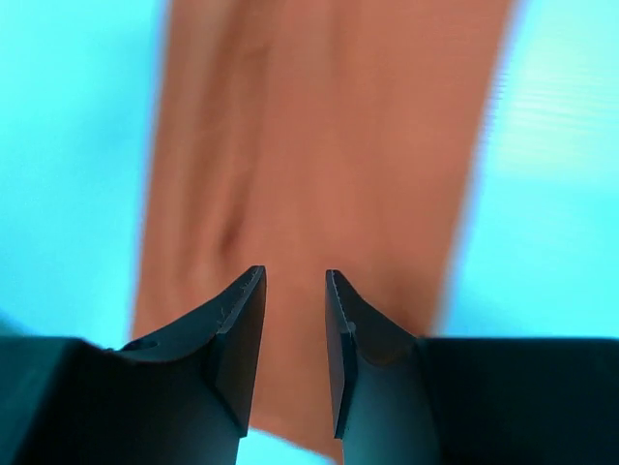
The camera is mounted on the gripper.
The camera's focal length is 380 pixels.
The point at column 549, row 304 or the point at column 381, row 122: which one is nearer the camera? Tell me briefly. the point at column 549, row 304
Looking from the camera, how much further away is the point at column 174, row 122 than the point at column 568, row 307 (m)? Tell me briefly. Estimated 0.091 m.
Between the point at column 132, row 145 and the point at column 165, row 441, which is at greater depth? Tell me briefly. Farther: the point at column 132, row 145
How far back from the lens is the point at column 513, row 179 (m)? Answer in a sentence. Its depth is about 0.182 m.
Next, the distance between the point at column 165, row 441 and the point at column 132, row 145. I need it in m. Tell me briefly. Close to 0.270 m.
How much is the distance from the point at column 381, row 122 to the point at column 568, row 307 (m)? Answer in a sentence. The distance is about 0.130 m.
